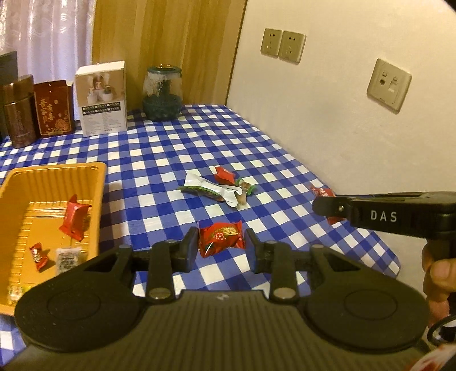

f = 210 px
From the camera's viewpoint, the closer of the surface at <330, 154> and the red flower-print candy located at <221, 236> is the red flower-print candy located at <221, 236>.
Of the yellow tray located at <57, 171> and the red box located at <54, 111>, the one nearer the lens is the yellow tray.
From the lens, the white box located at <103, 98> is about 18 inches away.
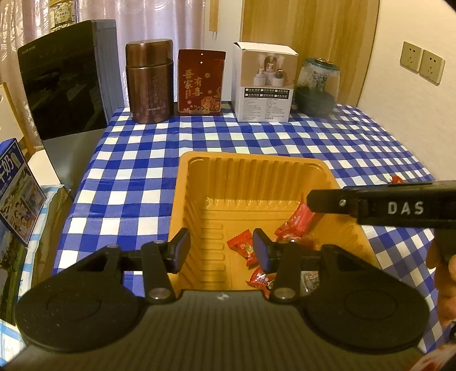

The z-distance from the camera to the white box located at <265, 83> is 17 inches.
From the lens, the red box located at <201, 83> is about 18 inches away.
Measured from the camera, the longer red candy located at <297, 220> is 10 inches away.
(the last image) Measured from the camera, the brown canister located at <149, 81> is 16 inches away.
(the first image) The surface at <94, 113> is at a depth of 19 inches.
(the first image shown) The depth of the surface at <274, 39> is 21 inches.
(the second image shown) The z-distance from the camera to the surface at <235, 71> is 18 inches.
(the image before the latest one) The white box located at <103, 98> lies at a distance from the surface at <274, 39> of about 20 inches.
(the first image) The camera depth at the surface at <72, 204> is 11 inches.
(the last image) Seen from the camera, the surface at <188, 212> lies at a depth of 9 inches.
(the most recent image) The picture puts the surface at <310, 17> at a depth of 18 inches.
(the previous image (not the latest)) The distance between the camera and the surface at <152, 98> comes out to 22 inches.
